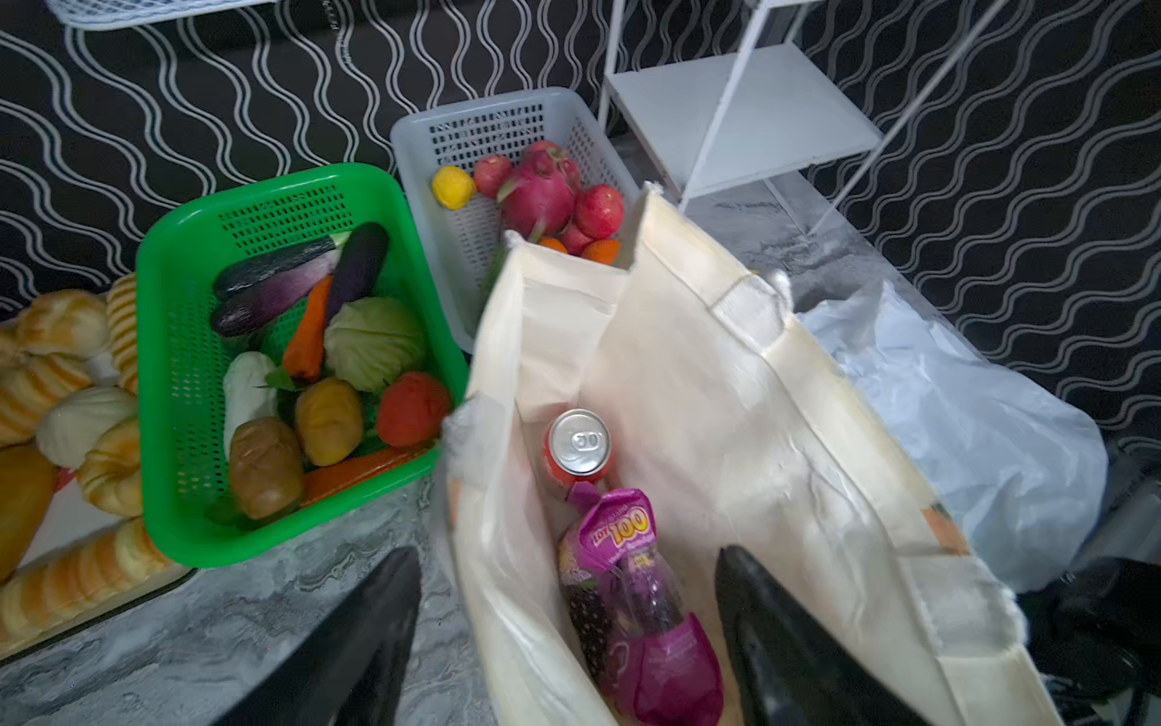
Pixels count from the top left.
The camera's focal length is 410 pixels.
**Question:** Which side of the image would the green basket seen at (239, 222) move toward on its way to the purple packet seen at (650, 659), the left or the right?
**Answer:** right

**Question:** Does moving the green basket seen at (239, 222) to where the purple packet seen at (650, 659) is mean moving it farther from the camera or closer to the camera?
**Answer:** closer

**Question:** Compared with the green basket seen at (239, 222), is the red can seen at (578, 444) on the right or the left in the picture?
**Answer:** right

